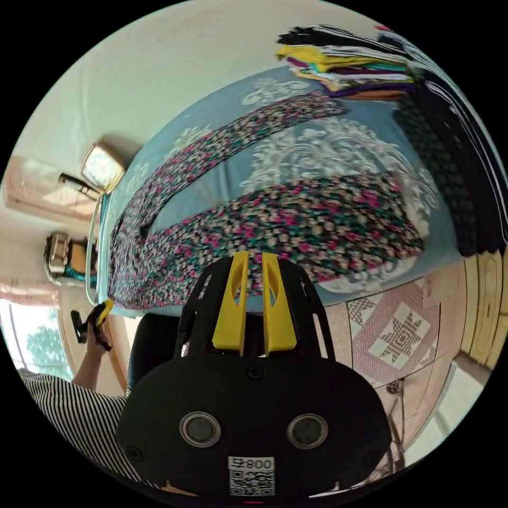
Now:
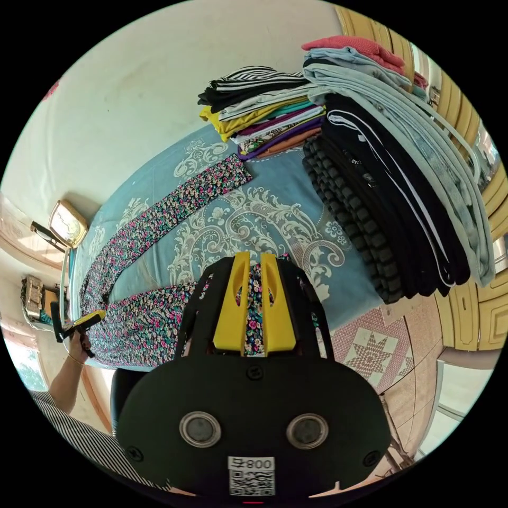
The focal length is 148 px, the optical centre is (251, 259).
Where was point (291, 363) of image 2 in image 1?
on the gripper
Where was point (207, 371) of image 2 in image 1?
on the gripper
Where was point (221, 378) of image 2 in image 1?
on the gripper
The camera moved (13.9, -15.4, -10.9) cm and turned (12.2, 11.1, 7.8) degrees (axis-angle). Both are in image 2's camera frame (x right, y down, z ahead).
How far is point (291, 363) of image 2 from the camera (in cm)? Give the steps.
In image 1: it moves with the camera, so can't triangulate
Depth by eye ≈ 4.7 cm
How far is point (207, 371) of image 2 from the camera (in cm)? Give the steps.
In image 1: it moves with the camera, so can't triangulate
Depth by eye ≈ 4.5 cm
